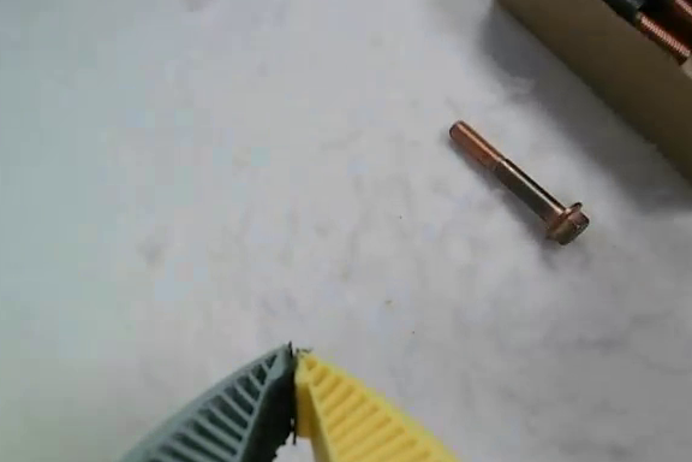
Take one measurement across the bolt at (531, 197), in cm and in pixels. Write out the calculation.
True span: about 6.8 cm
Endpoints: (454, 143), (582, 233)
Span in pixels = sqrt((582 - 454)^2 + (233 - 143)^2) = 156 px
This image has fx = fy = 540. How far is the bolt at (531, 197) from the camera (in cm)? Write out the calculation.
Distance from the camera = focal length * true span / span in pixels = 540 * 6.8 / 156 = 23.5 cm
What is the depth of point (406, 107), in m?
0.260
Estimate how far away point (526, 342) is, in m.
0.225
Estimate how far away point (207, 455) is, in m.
0.090
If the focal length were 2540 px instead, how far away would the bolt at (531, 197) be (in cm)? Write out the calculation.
Distance from the camera = focal length * true span / span in pixels = 2540 * 6.8 / 156 = 110.7 cm
